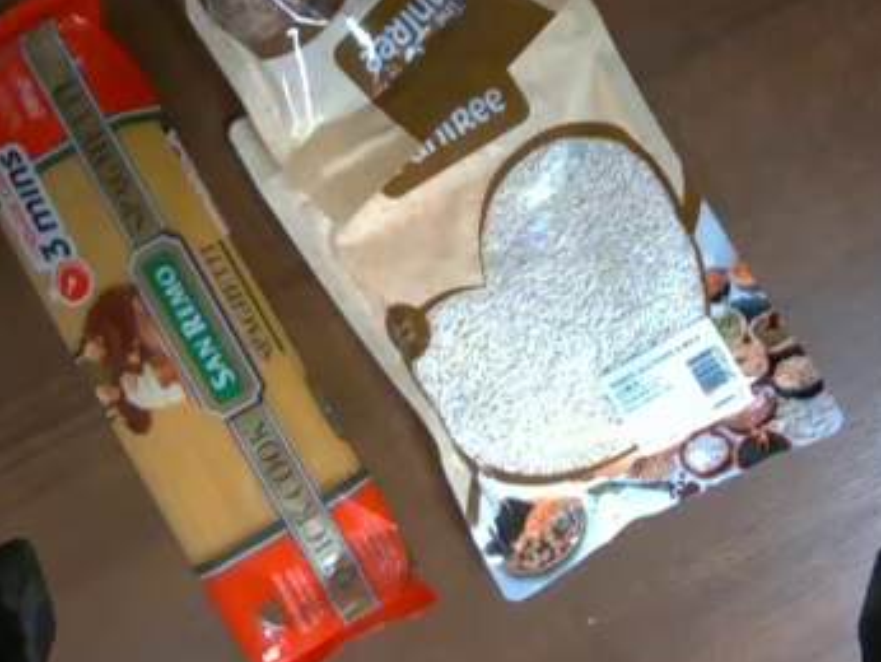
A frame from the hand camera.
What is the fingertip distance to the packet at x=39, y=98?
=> 0.323 metres away.
